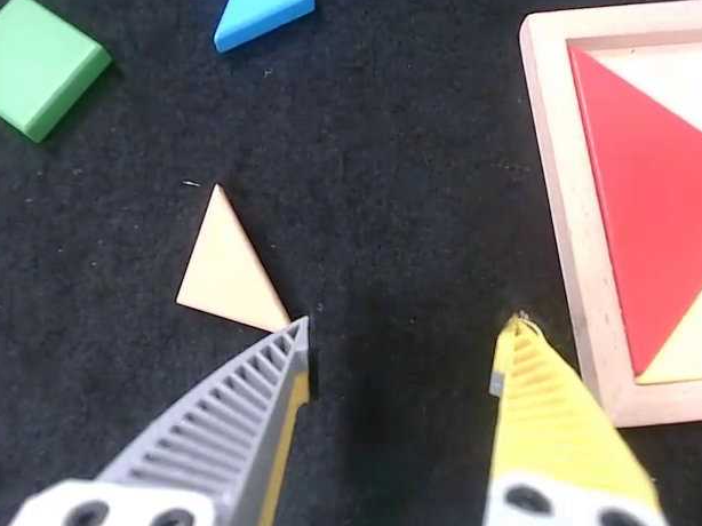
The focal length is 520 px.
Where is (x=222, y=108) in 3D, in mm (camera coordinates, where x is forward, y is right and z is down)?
(158, -39, -48)

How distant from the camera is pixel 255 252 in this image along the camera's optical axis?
0.491ft

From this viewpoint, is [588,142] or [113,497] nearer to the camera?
[113,497]

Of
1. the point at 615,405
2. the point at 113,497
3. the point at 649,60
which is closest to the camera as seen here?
the point at 113,497

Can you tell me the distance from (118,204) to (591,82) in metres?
0.143

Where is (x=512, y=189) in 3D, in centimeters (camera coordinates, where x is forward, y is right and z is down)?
(15.3, 4.7, -2.2)

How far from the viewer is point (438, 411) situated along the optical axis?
14.1 centimetres

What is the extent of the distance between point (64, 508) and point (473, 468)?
0.100 m

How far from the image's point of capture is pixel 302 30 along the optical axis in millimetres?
163

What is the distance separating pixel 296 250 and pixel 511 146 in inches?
2.78

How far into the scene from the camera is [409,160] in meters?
0.155

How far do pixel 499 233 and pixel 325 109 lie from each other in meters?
0.064

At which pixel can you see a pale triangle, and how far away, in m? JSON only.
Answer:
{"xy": [230, 267], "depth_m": 0.141}

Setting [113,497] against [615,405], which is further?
[615,405]

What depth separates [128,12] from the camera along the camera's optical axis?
16.5 centimetres

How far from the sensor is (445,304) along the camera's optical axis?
146mm

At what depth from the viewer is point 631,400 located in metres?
0.136

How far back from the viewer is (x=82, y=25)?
16.4cm
